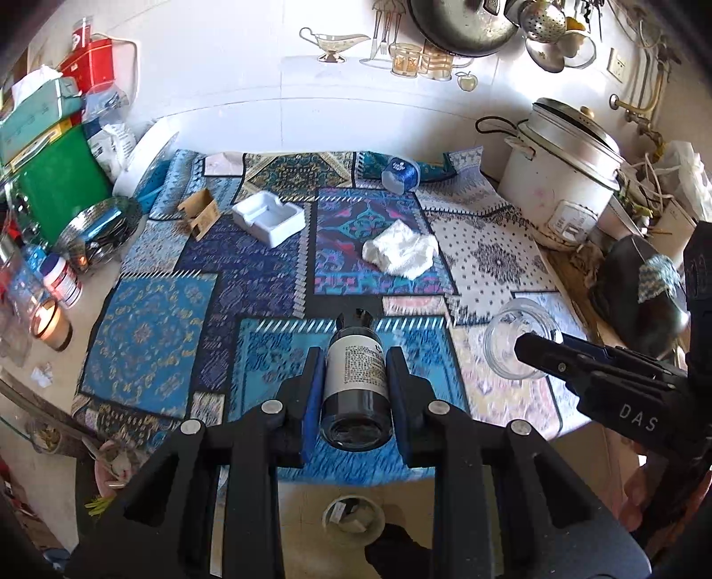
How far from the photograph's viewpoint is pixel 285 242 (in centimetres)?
39.8

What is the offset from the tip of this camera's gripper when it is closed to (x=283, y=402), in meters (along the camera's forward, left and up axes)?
(-0.053, 0.022, -0.001)

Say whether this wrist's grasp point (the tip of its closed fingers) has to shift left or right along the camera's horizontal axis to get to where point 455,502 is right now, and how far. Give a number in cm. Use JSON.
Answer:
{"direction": "right", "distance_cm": 2.1}

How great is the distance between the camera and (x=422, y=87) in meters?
0.43

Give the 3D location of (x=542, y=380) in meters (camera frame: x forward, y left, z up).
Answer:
(0.283, -0.241, -0.120)

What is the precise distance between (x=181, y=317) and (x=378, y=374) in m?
0.30

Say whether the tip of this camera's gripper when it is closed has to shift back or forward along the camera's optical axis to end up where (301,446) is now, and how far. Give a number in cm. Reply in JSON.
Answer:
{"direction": "back", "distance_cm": 6.7}

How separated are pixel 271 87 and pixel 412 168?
1.069ft

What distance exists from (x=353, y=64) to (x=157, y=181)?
0.51 meters

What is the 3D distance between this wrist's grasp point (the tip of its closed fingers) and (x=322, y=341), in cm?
17.2

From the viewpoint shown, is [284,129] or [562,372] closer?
[562,372]

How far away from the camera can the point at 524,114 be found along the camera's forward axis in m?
0.45

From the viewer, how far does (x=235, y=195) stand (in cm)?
47.8

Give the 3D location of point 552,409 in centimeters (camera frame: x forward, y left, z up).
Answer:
(25.5, -24.6, -15.3)

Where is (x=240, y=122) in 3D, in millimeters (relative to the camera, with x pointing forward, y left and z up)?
(457, 240, 341)

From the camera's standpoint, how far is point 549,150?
343 mm

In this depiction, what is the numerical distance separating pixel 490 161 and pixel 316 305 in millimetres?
540

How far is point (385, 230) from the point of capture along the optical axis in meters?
0.41

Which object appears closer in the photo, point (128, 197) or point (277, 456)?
point (277, 456)

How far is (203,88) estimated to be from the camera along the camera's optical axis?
0.38 m

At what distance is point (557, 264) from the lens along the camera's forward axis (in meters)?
0.43

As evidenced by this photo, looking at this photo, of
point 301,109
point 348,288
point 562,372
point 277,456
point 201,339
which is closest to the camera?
point 277,456

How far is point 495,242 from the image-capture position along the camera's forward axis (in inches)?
18.10

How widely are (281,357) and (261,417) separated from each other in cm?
22.1

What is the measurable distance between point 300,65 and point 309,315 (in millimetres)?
461

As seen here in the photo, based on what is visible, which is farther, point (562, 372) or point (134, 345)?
point (134, 345)

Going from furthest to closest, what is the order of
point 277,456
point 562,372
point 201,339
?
point 201,339
point 562,372
point 277,456
